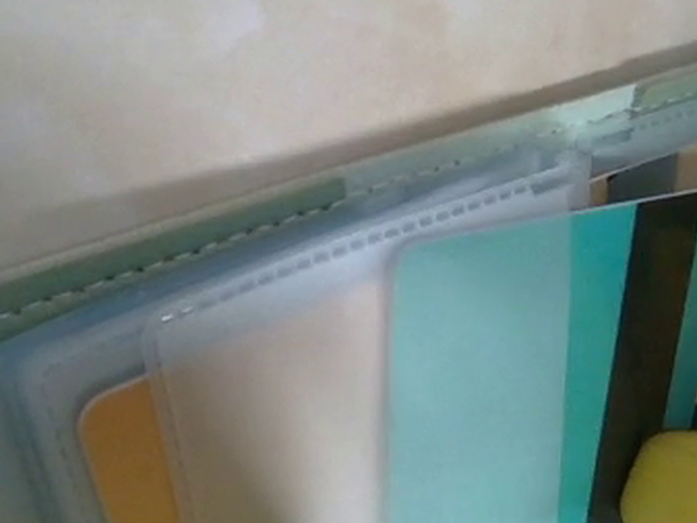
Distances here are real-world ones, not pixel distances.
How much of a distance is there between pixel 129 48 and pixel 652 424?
0.290 feet

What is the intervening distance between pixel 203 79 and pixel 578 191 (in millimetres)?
50

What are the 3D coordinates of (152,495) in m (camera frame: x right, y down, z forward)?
(-0.020, 0.024, 0.080)

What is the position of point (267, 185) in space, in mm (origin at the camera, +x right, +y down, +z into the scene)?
(-9, -8, 87)

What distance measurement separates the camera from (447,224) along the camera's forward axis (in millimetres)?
93

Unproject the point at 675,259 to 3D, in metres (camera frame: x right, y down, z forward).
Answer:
(0.043, 0.000, 0.110)

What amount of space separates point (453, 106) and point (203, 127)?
0.031 metres

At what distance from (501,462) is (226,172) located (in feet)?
0.176

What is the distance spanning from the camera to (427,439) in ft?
0.328

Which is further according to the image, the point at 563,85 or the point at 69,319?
the point at 563,85

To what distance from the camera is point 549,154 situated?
10.3 cm

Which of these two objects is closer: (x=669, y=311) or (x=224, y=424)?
(x=224, y=424)

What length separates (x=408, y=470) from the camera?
0.328 ft

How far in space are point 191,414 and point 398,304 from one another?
0.087 feet

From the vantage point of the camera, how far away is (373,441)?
96 millimetres

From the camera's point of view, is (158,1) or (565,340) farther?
(565,340)

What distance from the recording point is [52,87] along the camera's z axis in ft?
0.235

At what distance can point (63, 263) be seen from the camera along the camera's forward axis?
7.5 centimetres

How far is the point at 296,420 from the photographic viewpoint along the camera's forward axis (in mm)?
89

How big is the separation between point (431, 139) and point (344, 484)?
42 mm

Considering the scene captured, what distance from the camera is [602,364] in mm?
109
